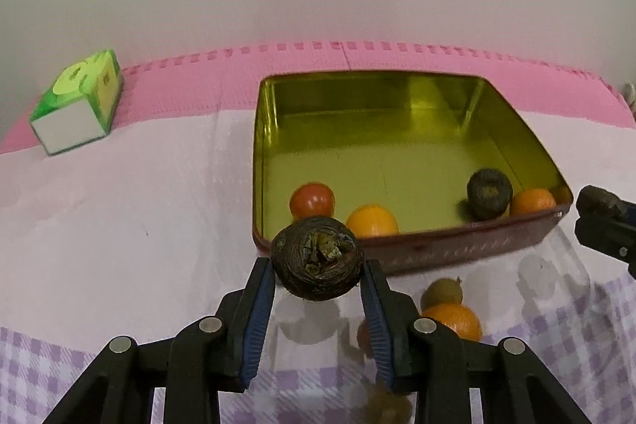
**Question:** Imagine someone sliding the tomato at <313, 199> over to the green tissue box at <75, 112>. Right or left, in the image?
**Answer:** left

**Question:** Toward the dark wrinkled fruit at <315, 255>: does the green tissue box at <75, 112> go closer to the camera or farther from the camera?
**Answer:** closer

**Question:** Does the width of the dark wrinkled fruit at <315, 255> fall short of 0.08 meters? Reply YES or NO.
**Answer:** YES.

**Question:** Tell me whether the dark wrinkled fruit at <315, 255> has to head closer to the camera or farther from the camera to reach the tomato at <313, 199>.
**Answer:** farther

